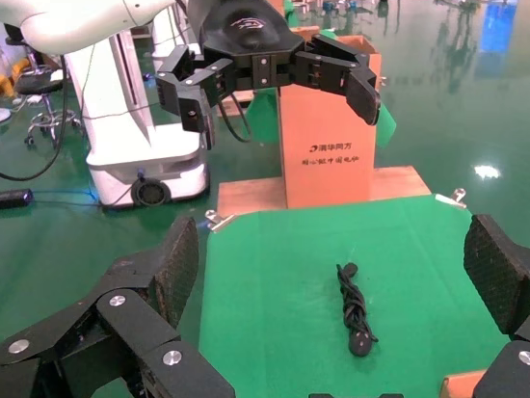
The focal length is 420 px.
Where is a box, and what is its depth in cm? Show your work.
Location: (329, 138)
Endpoints: (281, 146), (375, 146)
Apparent size = 375 - 281 = 94 px
Real size ~ 21.4 cm
Distance = focal length * real size / apparent size = 420 * 21.4 / 94 = 95.6 cm
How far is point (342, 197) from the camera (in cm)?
102.8
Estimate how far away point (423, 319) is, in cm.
70.6
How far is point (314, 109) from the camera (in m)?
0.893
